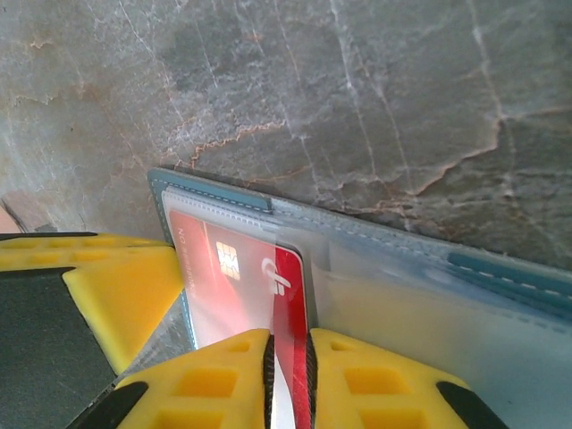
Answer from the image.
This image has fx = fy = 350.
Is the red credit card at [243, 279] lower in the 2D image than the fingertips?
No.
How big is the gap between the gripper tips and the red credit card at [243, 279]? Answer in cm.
2 centimeters.
